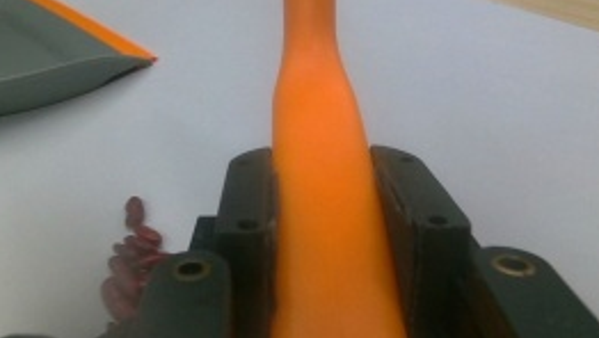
Question: Is the spot at (421,133) nearer the camera than the spot at (444,256), or is it the reverse?
Answer: spot at (444,256)

